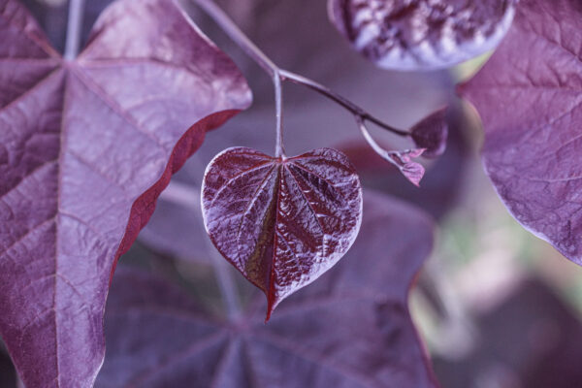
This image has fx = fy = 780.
Q1. real length of the leaf stem at <215, 258>? Reply in plain English.
A1. It comes to about 4.5 centimetres.

